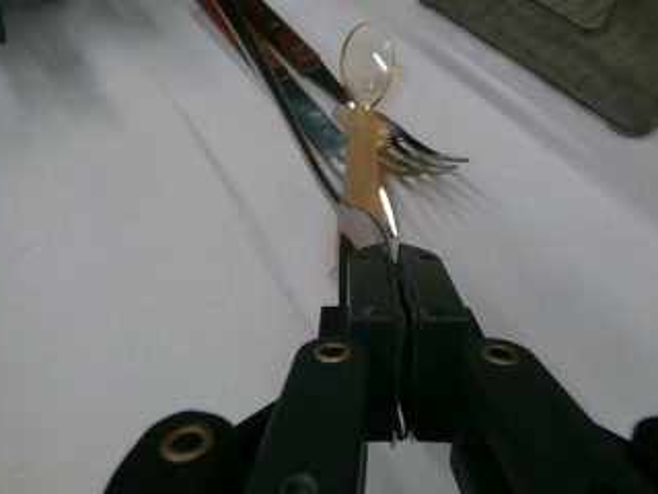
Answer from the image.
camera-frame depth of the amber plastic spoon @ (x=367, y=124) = 19 centimetres.
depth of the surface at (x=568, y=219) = 17 centimetres.
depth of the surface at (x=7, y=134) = 23 centimetres.
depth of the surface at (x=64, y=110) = 23 centimetres.
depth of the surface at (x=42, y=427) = 15 centimetres.
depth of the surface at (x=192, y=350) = 15 centimetres.
